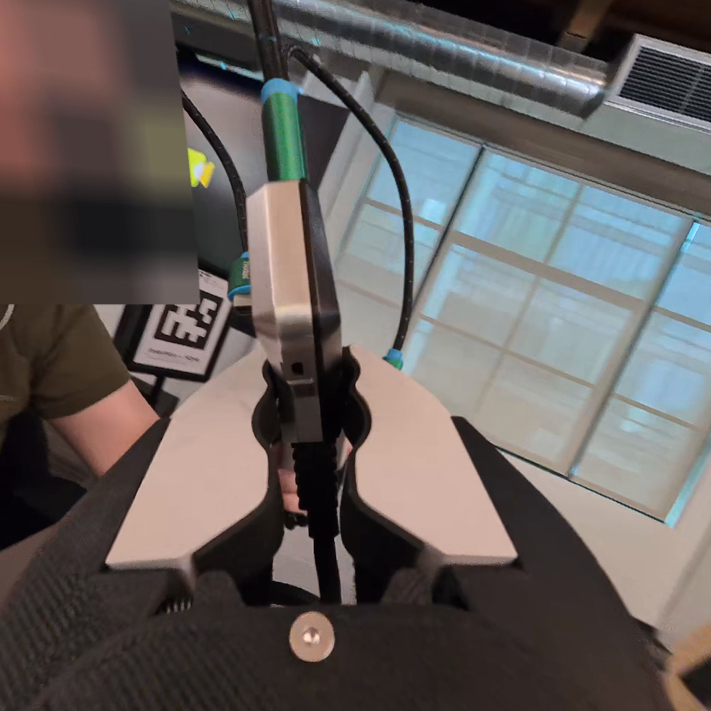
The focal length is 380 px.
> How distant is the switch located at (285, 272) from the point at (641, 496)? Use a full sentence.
distance from the point at (641, 496) to the switch located at (285, 272) is roughly 12.1ft
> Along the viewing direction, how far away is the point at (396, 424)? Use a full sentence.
The point at (396, 424) has a depth from the camera of 0.3ft.
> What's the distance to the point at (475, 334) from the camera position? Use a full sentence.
From the lens, the point at (475, 334) is about 10.0ft away.
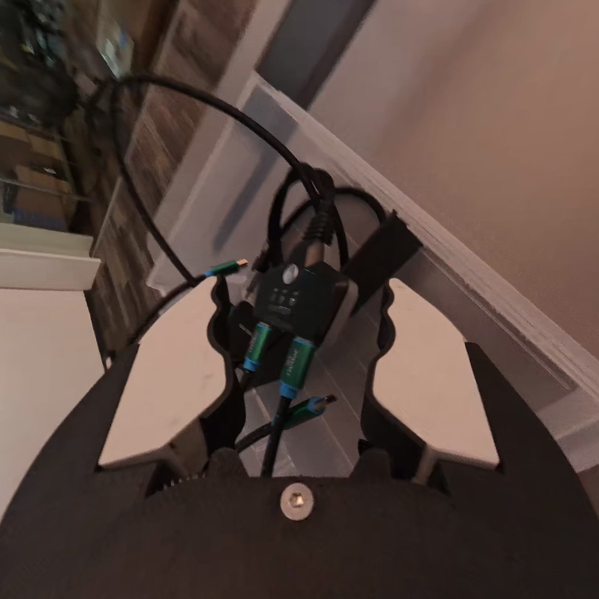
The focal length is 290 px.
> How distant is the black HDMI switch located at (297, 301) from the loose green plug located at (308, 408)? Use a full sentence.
distance from the loose green plug located at (308, 408) to the black HDMI switch located at (297, 301) is roughly 0.2ft
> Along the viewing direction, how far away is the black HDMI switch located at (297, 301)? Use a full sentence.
The black HDMI switch located at (297, 301) has a depth from the camera of 0.6ft.
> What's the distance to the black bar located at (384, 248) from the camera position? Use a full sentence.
From the lens, the black bar located at (384, 248) is about 0.6ft away.
